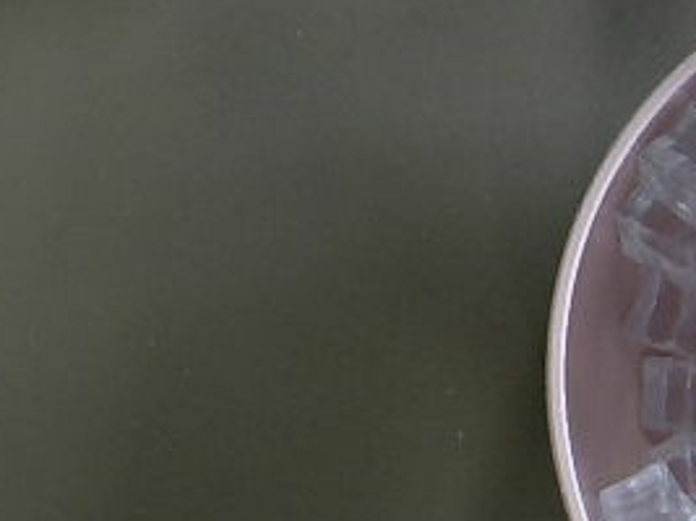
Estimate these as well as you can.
Give the 3D distance separating the point at [491, 347] and the point at [564, 332].
A. 10.0 cm B. 4.9 cm
Answer: A. 10.0 cm
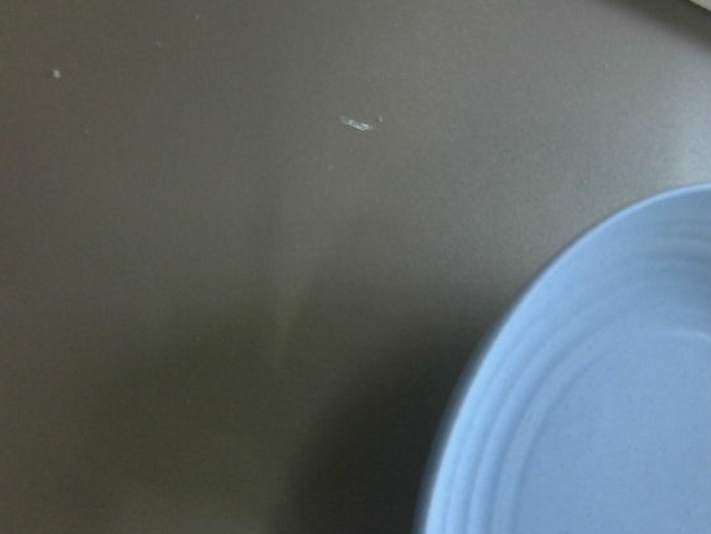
Give the 3D distance separating the point at [300, 458] and the point at [519, 285].
A. 9.9 cm B. 7.0 cm
Answer: A. 9.9 cm
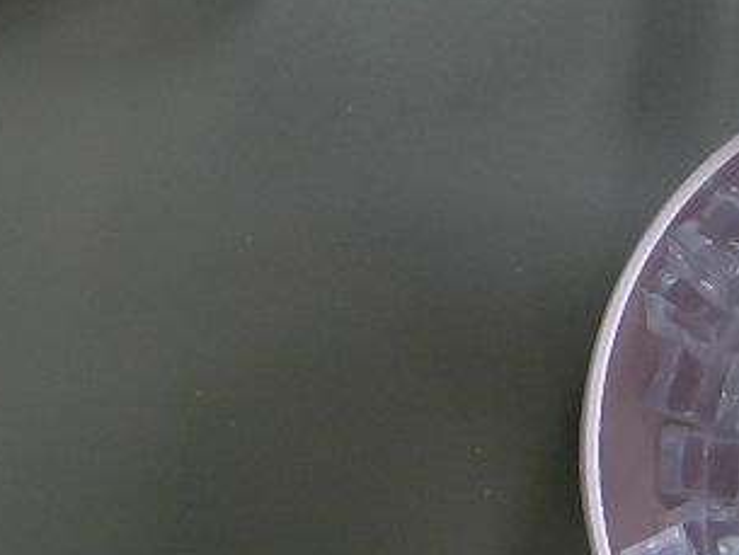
Give the 3D distance separating the point at [730, 32] and the point at [667, 301].
A. 22.0 cm B. 3.5 cm C. 11.9 cm D. 6.4 cm
Answer: C. 11.9 cm
